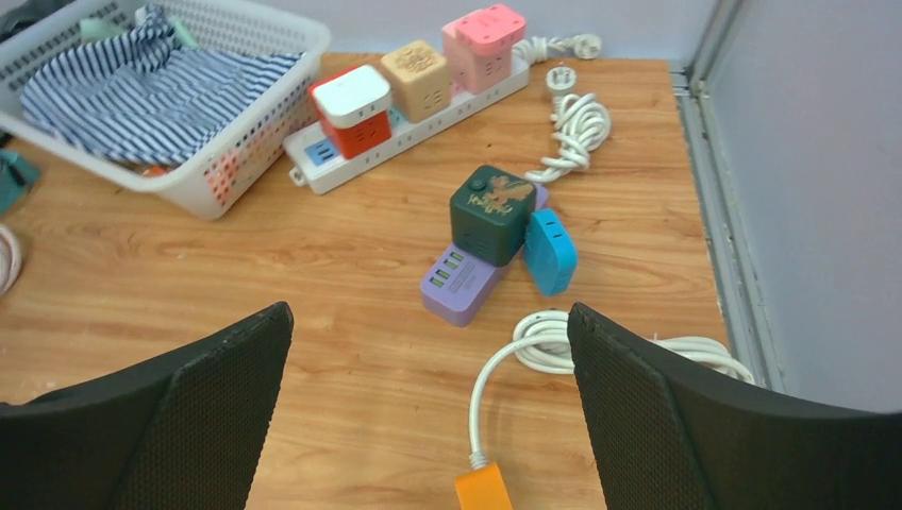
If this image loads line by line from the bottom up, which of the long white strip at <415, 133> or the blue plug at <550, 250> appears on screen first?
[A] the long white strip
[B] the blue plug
B
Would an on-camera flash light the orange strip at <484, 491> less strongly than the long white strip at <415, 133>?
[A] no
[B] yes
A
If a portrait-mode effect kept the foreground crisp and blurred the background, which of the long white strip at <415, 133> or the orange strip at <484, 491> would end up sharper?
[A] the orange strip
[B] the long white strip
A
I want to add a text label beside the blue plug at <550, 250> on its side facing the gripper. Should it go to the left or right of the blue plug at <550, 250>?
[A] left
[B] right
A
